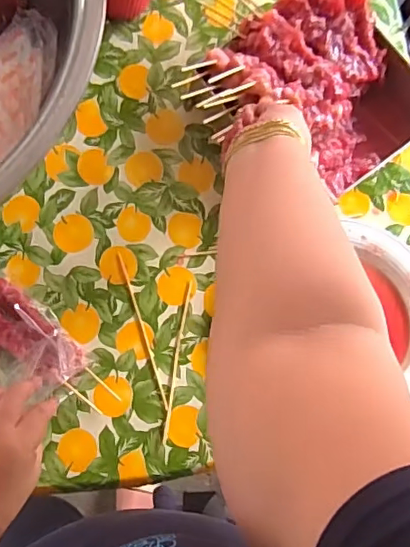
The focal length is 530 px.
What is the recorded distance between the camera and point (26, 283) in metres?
0.613

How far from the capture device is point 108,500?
3.933ft

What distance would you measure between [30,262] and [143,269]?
0.137 m

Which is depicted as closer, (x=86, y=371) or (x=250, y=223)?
(x=250, y=223)

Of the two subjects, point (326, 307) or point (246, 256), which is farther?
point (246, 256)

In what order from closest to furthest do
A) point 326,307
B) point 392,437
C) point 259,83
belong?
point 392,437 → point 326,307 → point 259,83

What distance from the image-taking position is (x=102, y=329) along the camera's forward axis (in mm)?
618

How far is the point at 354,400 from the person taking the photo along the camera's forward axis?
10.54 inches

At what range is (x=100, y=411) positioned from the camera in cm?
59.0

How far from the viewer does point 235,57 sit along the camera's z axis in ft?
2.172

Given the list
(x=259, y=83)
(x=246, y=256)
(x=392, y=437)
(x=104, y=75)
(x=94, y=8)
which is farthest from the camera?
(x=104, y=75)

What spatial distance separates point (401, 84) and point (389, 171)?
0.112 metres

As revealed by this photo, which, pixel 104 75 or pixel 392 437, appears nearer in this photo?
pixel 392 437

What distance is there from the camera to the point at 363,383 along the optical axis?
0.910 ft

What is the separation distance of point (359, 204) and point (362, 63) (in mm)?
171

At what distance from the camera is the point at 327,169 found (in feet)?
2.193

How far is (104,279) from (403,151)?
1.378 ft

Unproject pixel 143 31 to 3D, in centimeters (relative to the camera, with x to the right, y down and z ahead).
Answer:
(-8.4, -31.5, 72.7)

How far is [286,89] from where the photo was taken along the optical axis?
2.092 ft

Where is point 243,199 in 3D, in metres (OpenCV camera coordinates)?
(0.028, -0.056, 0.425)

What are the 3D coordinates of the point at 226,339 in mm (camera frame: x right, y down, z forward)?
(14, 44, 348)

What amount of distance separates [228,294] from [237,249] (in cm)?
4.0

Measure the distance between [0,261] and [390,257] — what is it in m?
0.472
